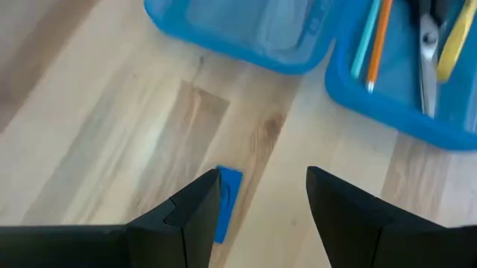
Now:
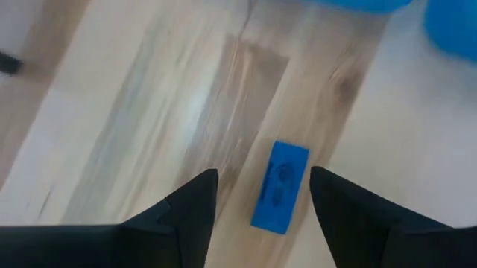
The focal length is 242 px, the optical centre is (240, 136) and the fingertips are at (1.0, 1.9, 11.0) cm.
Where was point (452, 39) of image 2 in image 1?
[342, 97]
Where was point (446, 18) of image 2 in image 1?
[336, 83]
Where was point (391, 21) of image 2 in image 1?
[304, 81]
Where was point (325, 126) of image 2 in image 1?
[256, 154]
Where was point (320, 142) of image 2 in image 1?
[251, 167]
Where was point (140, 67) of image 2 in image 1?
[105, 103]
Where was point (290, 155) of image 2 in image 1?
[228, 177]
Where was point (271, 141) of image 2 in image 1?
[214, 166]
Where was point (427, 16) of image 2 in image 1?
[326, 79]
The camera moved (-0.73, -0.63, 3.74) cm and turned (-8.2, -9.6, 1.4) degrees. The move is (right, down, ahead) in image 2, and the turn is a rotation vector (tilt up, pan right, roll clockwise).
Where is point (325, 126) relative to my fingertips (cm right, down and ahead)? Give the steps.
Match in image 1: (256, 154)
Lens distortion: small
Without the rotation = (256, 154) rotated by (8.2, 9.6, -1.4) degrees = (298, 118)
Shift in x = 298 - 325 = -27 px
Pixels from centre = 298 - 240 = 58 px
Depth = (focal length * move right - pixels from centre * move ahead) / shift = (242 * (-0.73) - 58 * 3.74) / (-27) = (-176.66 - 216.92) / (-27) = -393.58 / (-27) = 14.6 cm
Right of the camera = (x - centre x) * depth / focal length = (325 - 240) * 14.6 / 242 = 5.1 cm
Down from the camera = (y - centre y) * depth / focal length = (126 - 136) * 14.6 / 242 = -0.6 cm
Offset = (right, down, depth) - fingertips = (5.1, -0.6, 14.6) - (1.0, 1.9, 11.0) = (4.1, -2.5, 3.6) cm
Between the fingers? no
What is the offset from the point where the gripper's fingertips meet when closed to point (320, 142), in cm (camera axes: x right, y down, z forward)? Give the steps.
Match in image 1: (251, 167)
Lens distortion: small
Without the rotation = (251, 167) rotated by (8.2, 9.6, -1.4) degrees = (292, 132)
Shift in x = 292 - 320 = -28 px
Pixels from centre = 292 - 240 = 52 px
Depth = (focal length * move right - pixels from centre * move ahead) / shift = (242 * (-0.73) - 52 * 3.74) / (-28) = (-176.66 - 194.48) / (-28) = -371.14 / (-28) = 13.3 cm
Right of the camera = (x - centre x) * depth / focal length = (320 - 240) * 13.3 / 242 = 4.4 cm
Down from the camera = (y - centre y) * depth / focal length = (142 - 136) * 13.3 / 242 = 0.3 cm
Offset = (right, down, depth) - fingertips = (4.4, 0.3, 13.3) - (1.0, 1.9, 11.0) = (3.4, -1.6, 2.3) cm
Between the fingers? no
